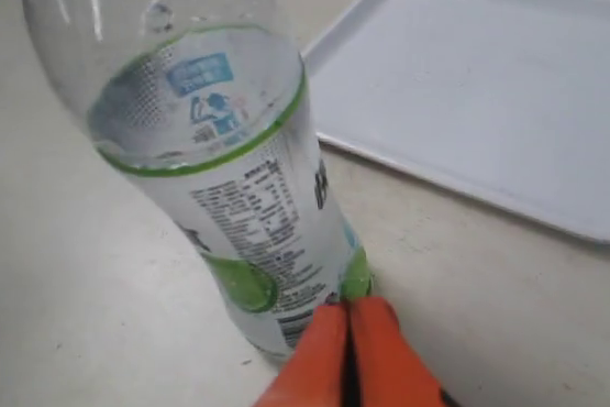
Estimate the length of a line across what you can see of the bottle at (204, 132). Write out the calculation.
Physical size ≈ 5.8 cm
Edge pixels: (118, 171), (306, 88)
Size in pixels = √((306 - 118)² + (171 - 88)²) = 206 px
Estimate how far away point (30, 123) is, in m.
0.43
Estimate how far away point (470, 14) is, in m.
0.39
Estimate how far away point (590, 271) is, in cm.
25.0
